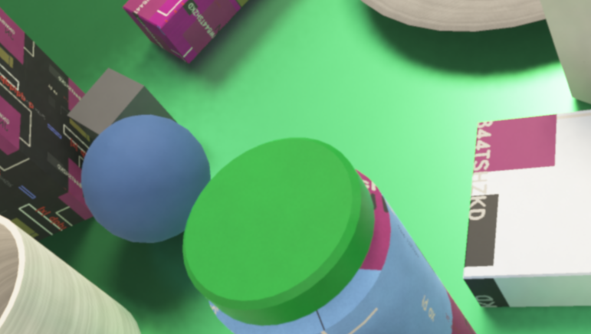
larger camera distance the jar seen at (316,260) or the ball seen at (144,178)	The ball.
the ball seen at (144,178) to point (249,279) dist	7.3 inches.
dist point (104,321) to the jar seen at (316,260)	8.0 inches.
